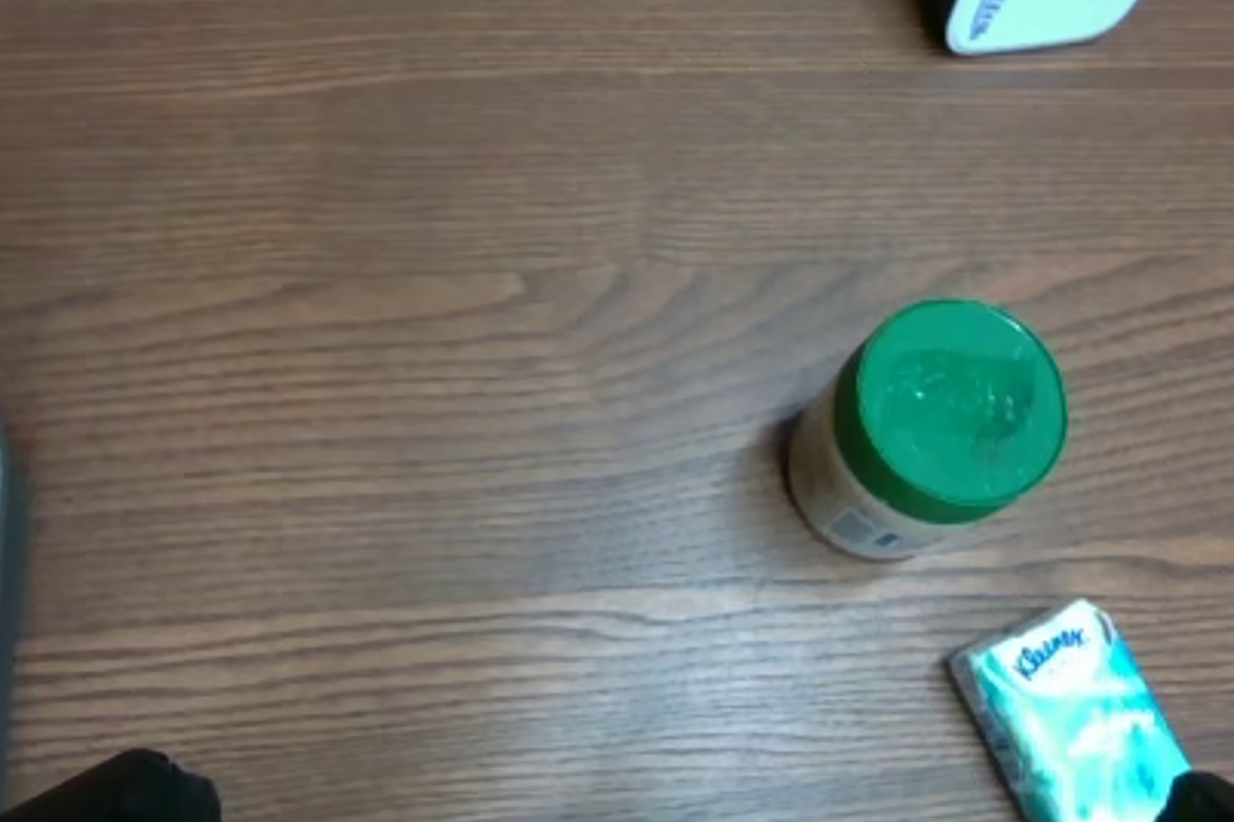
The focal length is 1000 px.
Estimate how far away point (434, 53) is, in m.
0.399
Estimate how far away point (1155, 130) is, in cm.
43.4
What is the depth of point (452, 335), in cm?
36.6
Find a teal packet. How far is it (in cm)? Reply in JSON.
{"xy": [1088, 752], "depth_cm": 32.3}
